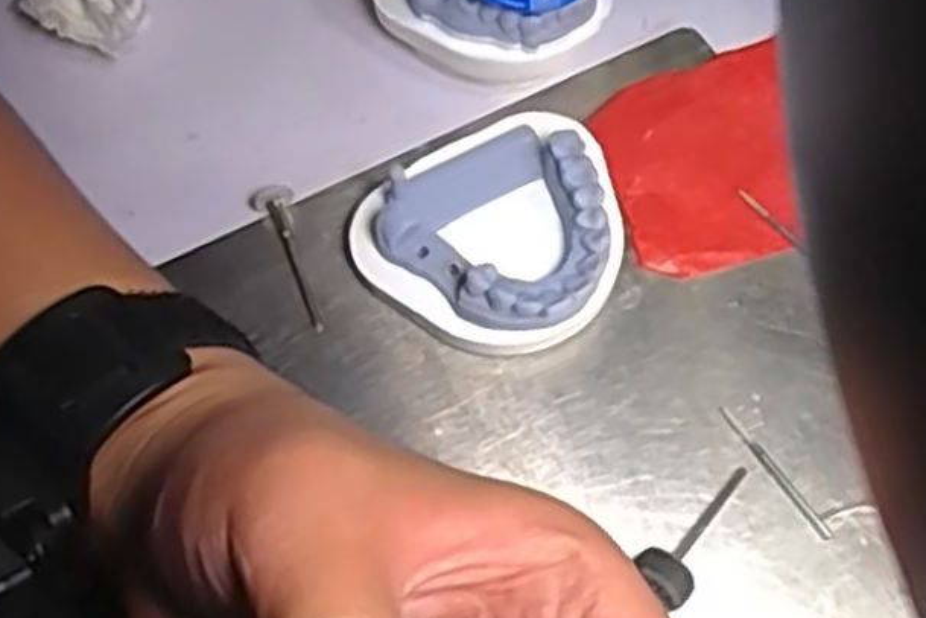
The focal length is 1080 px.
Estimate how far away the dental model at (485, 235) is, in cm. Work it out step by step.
Opposite edges: (346, 236), (625, 236)
True span ≈ 8.2 cm
Span in the image = 625 - 346 = 279 px
Distance from the camera = focal length × true span / span in the image = 1080 × 8.2 / 279 = 31.7 cm
